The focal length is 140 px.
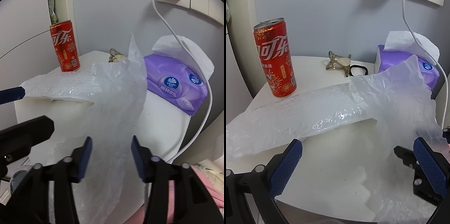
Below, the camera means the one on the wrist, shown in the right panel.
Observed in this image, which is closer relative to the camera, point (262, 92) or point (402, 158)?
point (402, 158)

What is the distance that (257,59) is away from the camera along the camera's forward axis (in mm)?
368

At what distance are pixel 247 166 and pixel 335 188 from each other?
139mm

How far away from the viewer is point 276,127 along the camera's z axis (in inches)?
7.28

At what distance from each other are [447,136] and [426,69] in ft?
0.505

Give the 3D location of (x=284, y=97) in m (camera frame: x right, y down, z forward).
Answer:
(-0.109, -0.027, 0.259)

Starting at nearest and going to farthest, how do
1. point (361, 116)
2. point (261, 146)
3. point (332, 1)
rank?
point (261, 146)
point (361, 116)
point (332, 1)

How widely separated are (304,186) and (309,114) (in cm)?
10.3

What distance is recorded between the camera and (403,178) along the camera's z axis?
15.7 cm

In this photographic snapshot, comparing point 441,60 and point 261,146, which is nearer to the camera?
point 261,146

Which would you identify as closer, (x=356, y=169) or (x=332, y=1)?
(x=356, y=169)

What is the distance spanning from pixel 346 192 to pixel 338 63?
255 millimetres

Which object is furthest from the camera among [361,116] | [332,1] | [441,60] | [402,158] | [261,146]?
[441,60]

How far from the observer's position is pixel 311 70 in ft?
1.059

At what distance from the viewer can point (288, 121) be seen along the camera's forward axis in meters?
0.190

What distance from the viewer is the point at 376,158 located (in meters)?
0.182

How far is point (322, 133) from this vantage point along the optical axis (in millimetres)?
210

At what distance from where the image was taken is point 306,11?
0.273 meters

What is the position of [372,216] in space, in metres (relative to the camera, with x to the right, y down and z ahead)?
(0.037, 0.130, 0.127)

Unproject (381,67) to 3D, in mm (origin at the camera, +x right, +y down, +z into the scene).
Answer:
(81, -85, 241)

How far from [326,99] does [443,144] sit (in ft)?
0.585

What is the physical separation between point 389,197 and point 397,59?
23.9 centimetres

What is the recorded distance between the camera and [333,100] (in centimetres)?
21.3
